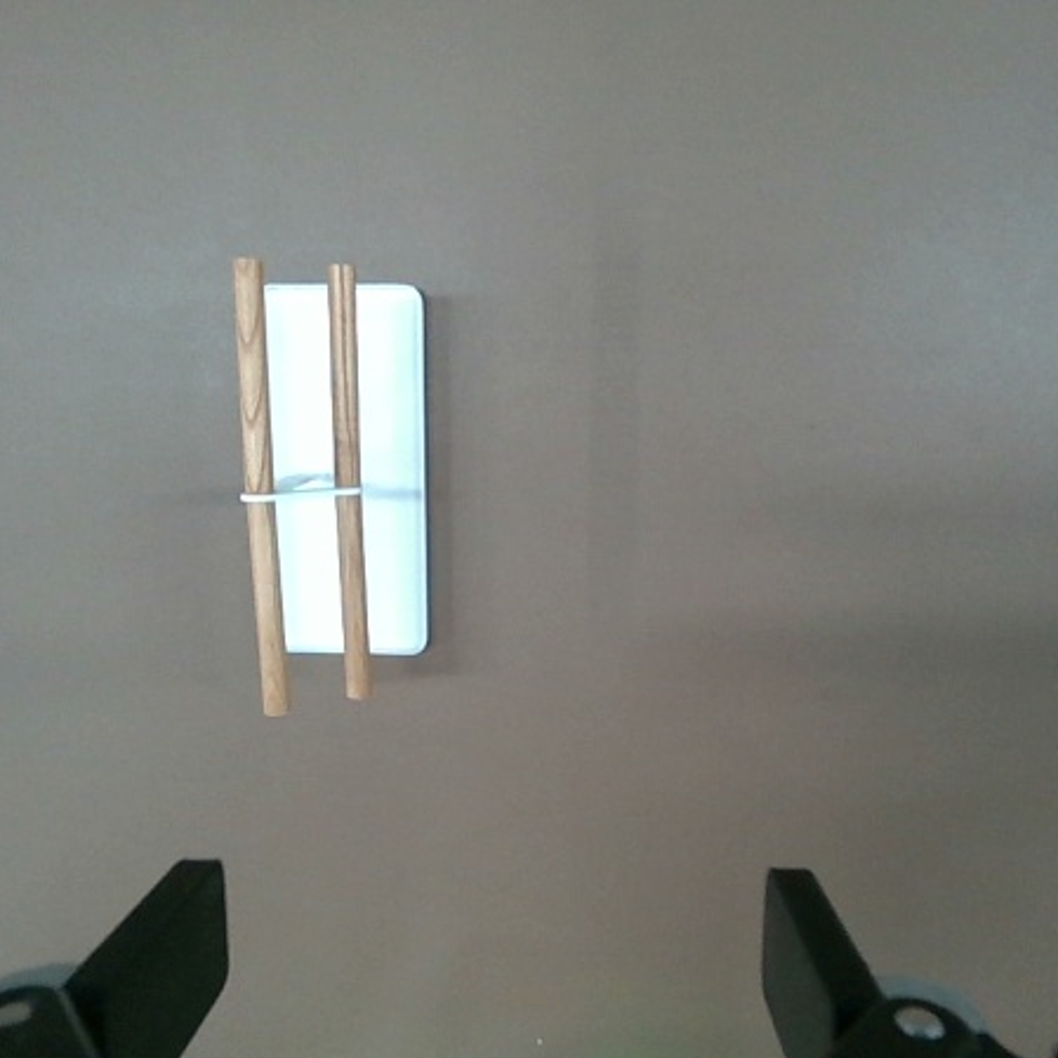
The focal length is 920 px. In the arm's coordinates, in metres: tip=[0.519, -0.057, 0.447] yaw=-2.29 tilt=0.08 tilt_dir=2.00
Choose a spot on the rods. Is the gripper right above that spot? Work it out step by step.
Rods: at (349, 474)
Where the gripper would land: (559, 562)
Offset right in the image ≈ -0.110 m
Offset up in the image ≈ 0.065 m
Image right, in the arm's axes = (cos(yaw), sin(yaw)) = (cos(-2.29), sin(-2.29)) = (-0.659, -0.752)
Image up, in the arm's axes = (-sin(yaw), cos(yaw)) = (0.752, -0.659)
Move = offset right · image right + offset up · image up = -0.110 · (-0.659, -0.752) + 0.065 · (0.752, -0.659) = (0.121, 0.040) m
Goal = tip + move = (0.519, -0.057) + (0.121, 0.040) = (0.640, -0.017) m
Length of the move = √(0.121² + 0.040²) = 0.127 m
Lined up (within 0.02 m)? 0.127 ≥ 0.02, so no
